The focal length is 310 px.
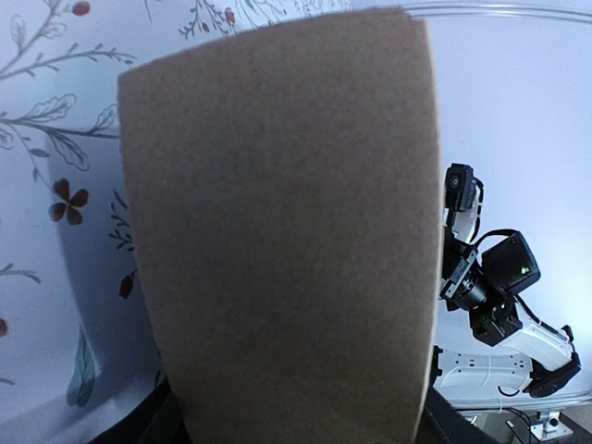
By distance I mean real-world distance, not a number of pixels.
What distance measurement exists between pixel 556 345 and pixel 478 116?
50.8 centimetres

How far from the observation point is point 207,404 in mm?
67

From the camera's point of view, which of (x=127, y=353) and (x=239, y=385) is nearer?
(x=239, y=385)

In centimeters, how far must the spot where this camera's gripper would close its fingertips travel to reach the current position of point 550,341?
52.1

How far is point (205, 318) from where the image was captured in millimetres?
61

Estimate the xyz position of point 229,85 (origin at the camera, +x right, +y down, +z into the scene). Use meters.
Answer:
(-0.011, -0.023, 0.051)

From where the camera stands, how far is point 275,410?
6.3cm

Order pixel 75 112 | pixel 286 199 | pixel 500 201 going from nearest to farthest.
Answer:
pixel 286 199
pixel 75 112
pixel 500 201

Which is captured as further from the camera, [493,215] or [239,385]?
[493,215]

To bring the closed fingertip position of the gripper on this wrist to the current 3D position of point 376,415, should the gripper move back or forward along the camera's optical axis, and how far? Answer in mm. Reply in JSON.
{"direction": "back", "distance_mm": 32}

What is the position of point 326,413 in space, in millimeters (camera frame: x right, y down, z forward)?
(7, 44, 62)

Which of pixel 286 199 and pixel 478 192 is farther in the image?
pixel 478 192

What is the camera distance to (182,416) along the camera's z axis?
0.230ft

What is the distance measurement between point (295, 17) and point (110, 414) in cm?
32.6

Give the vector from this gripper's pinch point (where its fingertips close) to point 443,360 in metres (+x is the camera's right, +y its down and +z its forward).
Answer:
(0.274, 0.208, 0.398)

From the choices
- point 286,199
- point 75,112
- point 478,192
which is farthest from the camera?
point 478,192

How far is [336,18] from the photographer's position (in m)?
0.05

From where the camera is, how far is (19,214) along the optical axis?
62 millimetres

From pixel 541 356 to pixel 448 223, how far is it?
33.3 cm

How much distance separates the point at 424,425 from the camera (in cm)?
6.3

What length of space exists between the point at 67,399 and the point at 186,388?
0.04 metres

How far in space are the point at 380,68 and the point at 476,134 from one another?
717 millimetres

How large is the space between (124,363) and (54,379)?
0.096 ft

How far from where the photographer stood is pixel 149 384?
4.01 inches

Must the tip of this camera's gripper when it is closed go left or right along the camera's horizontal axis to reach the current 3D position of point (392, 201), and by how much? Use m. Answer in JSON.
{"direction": "right", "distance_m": 0.016}

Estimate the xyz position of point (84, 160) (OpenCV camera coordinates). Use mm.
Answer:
(-65, -18, 82)

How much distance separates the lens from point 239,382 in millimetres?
63
